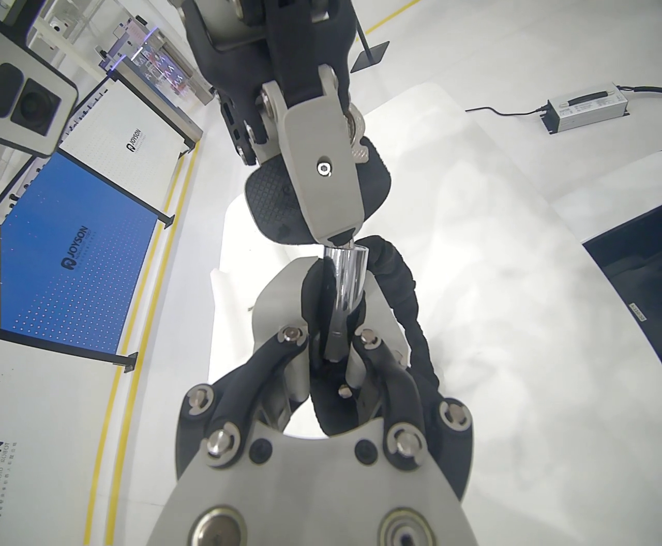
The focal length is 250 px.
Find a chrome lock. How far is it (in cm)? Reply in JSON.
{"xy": [348, 279], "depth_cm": 9.9}
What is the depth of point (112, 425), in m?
1.672
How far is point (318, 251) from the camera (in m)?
0.461
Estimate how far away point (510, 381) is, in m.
0.246
